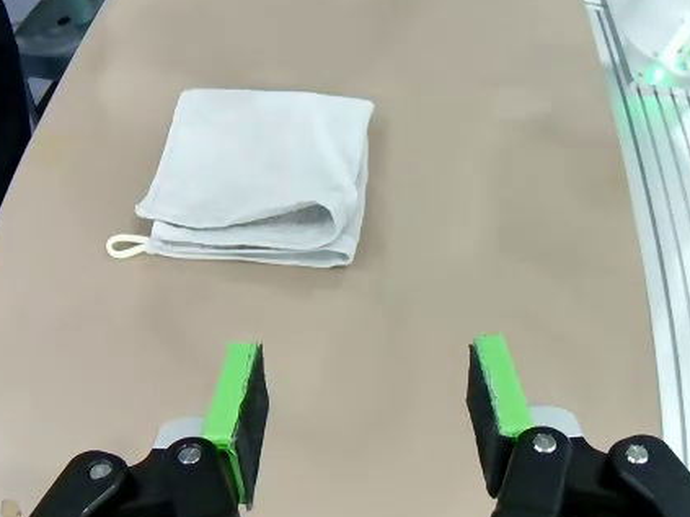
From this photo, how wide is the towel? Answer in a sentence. For the towel, the width is 191 millimeters.
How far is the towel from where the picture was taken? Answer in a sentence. Looking through the camera, the towel is about 518 millimeters away.
